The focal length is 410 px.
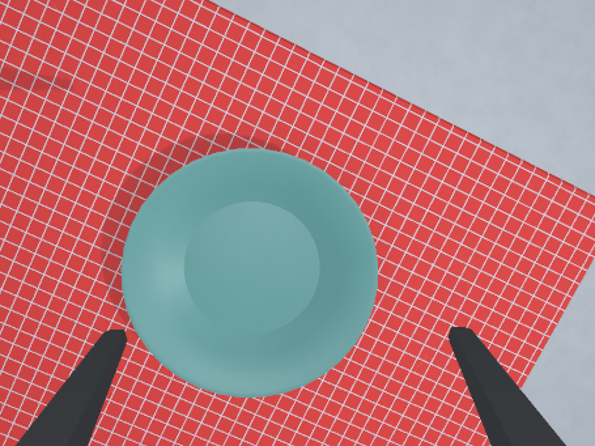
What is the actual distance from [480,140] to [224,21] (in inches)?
7.70

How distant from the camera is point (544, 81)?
3.676 feet

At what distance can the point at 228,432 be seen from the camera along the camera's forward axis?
1.056 ft

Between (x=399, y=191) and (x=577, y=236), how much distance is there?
0.136 meters

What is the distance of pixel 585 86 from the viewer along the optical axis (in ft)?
3.709

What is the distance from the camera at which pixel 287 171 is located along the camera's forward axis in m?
0.270

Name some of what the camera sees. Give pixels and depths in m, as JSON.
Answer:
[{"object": "plate", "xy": [249, 272], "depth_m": 0.295}]

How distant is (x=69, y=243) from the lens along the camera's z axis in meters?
0.287

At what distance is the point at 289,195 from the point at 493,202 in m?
0.147

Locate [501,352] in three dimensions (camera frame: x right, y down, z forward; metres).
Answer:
(0.152, 0.095, 0.324)

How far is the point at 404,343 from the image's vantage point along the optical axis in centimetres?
31.8

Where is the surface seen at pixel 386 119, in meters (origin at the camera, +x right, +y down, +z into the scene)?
(0.062, -0.072, 0.285)

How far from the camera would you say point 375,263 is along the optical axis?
281mm

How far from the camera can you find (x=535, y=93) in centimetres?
112.5
